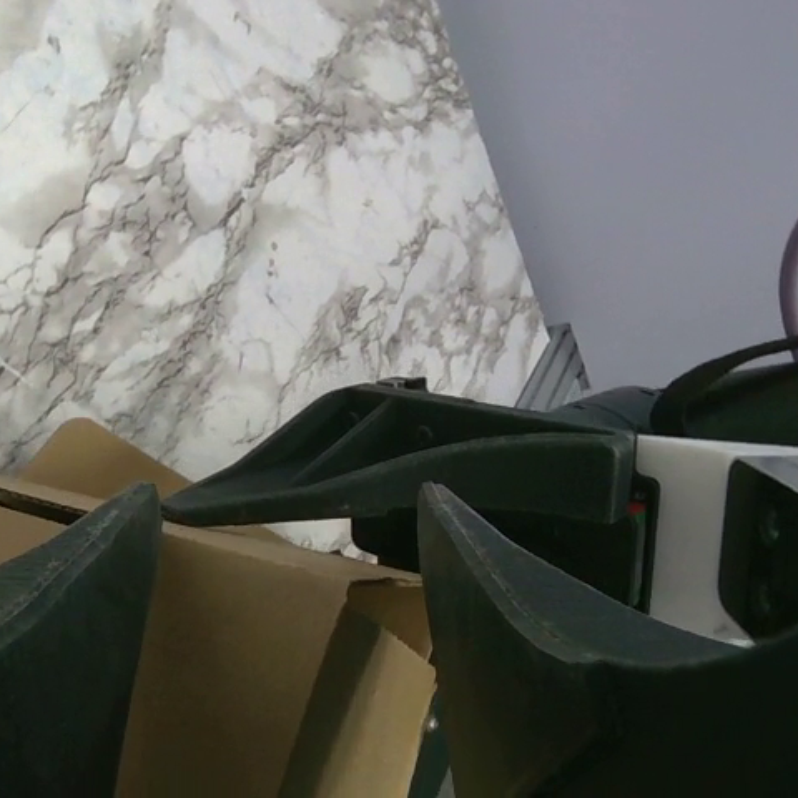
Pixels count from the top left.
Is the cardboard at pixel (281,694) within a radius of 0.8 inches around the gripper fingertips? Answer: no
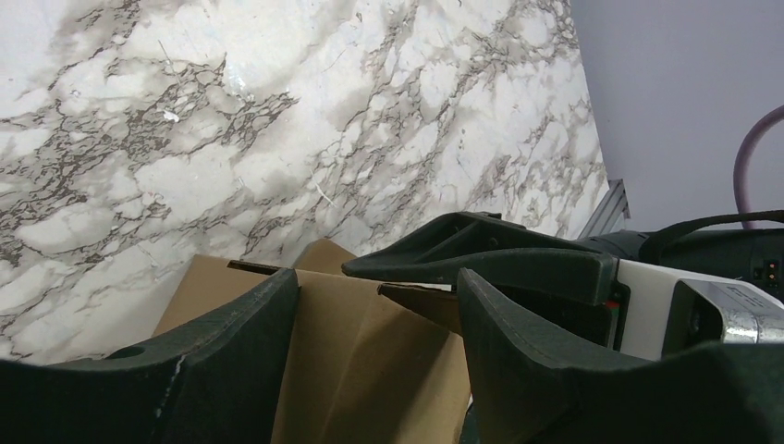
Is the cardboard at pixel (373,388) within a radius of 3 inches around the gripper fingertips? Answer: yes
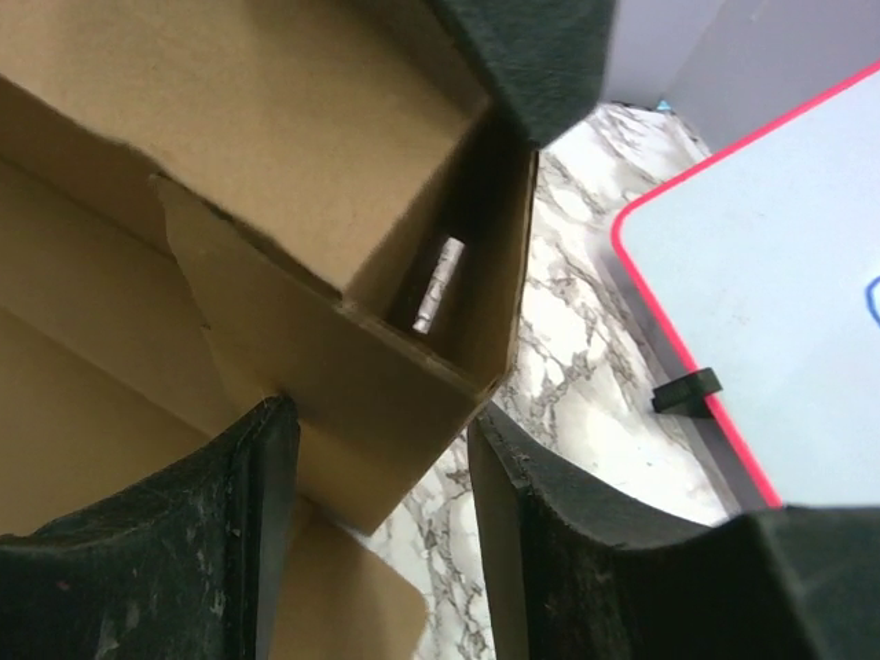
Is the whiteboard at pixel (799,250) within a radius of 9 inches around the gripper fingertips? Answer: no
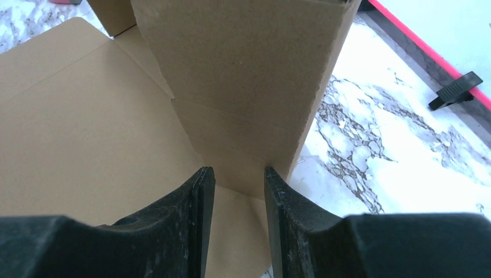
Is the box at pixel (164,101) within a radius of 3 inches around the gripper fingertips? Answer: no
